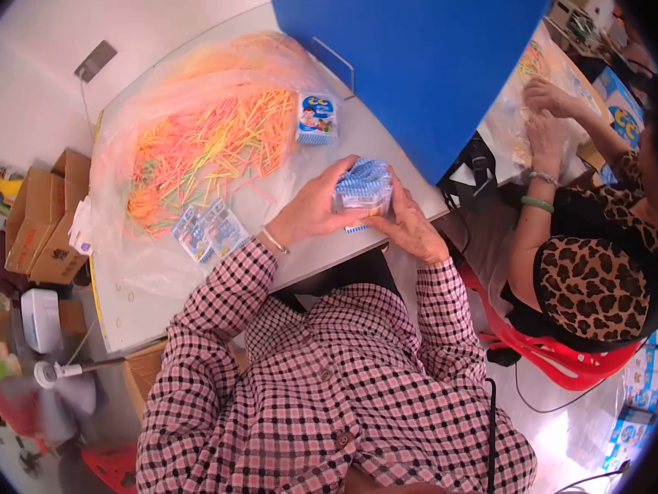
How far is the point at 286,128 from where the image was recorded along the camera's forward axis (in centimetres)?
40.1

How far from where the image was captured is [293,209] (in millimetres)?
312

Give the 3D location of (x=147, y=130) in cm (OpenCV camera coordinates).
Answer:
(-41.3, -27.0, 42.3)

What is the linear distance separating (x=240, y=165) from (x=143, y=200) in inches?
9.72

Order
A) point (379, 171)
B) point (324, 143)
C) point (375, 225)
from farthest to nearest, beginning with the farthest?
point (324, 143) > point (375, 225) > point (379, 171)

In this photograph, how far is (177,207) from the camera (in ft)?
1.41

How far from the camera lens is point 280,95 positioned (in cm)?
40.2

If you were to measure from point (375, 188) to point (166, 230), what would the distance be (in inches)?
15.65

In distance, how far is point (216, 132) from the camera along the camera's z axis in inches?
17.05

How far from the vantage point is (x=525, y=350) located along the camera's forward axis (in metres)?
0.51

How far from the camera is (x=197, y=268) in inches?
15.11

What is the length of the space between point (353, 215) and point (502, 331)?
0.65 metres

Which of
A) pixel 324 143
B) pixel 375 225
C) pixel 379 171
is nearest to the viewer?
pixel 379 171

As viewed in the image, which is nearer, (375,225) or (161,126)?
(375,225)

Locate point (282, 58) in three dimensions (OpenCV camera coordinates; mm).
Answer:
(-76, -328, 345)

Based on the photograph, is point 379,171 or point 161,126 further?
point 161,126

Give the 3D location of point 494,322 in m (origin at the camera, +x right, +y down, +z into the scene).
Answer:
(0.527, 0.235, 0.646)

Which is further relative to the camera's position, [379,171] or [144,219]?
[144,219]

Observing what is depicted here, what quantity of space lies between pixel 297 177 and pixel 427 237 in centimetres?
22.4

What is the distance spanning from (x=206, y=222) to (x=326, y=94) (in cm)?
31.1

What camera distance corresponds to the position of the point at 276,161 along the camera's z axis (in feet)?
1.33

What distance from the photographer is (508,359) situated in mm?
763

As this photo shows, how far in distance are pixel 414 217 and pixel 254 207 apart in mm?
256
